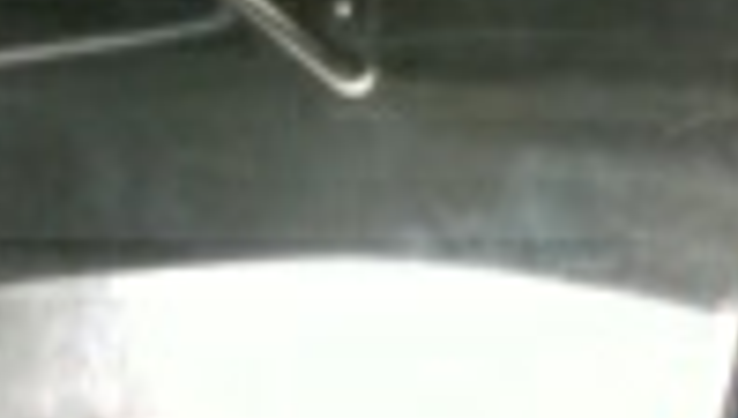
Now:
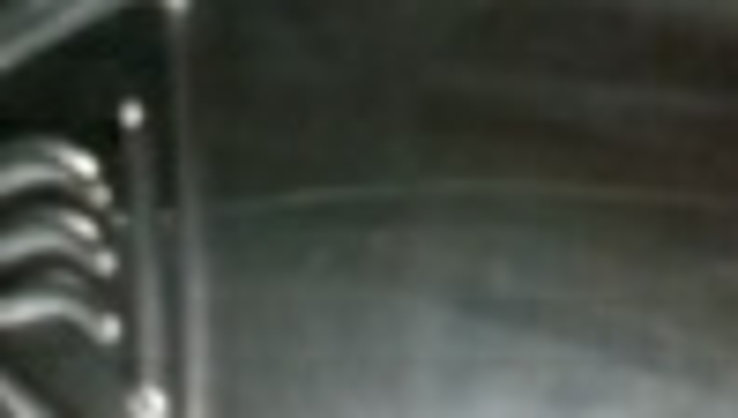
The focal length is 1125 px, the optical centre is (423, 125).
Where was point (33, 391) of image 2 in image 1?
[267, 3]
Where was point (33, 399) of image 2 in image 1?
[266, 7]
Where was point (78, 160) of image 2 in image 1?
out of view
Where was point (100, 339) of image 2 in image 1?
out of view
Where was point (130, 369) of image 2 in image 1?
out of view
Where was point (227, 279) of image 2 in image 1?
out of view
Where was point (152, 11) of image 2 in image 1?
out of view
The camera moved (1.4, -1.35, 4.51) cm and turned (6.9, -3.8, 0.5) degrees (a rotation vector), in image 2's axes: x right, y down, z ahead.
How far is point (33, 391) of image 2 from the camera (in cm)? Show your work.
In image 1: (267, 3)
Lens distortion: small
Corrected for the turn = (267, 3) rotated by (-6.9, 3.8, -0.5) degrees = (343, 140)
Parallax in x = 343 − 33 = 310 px
Pixels from centre = 343 − 423 = -80 px
Depth = (focal length × move right − pixels from centre × move ahead) ÷ parallax = (1125 × 1.4 − (-80) × 4.51) ÷ 310 = (1575 − (-360.8)) ÷ 310 = 1935.8 ÷ 310 = 6.2 cm
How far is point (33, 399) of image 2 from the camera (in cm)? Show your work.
In image 1: (266, 7)
Lens distortion: small
Corrected for the turn = (266, 7) rotated by (-6.9, 3.8, -0.5) degrees = (342, 144)
Parallax in x = 342 − 33 = 309 px
Pixels from centre = 342 − 423 = -81 px
Depth = (focal length × move right − pixels from centre × move ahead) ÷ parallax = (1125 × 1.4 − (-81) × 4.51) ÷ 309 = (1575 − (-365.31)) ÷ 309 = 1940.31 ÷ 309 = 6.3 cm
